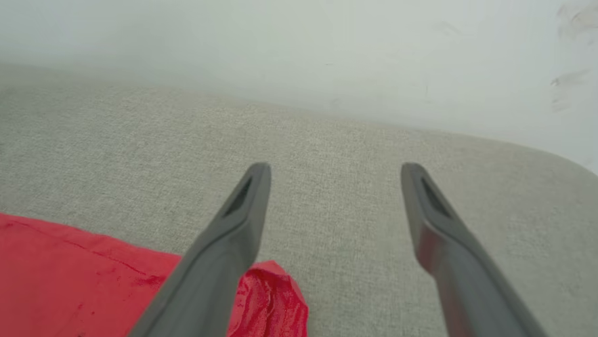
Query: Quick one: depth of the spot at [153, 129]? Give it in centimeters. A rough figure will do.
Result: It's roughly 32 cm from the lens.
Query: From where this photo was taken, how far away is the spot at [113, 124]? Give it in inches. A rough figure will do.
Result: Somewhere near 13 in.
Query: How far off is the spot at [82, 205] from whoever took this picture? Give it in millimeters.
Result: Looks like 247 mm.
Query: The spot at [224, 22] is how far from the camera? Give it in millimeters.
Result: It's roughly 519 mm from the lens.
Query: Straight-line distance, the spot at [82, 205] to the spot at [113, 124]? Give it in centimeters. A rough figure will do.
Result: That's roughly 11 cm.
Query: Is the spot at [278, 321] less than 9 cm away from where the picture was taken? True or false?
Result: false
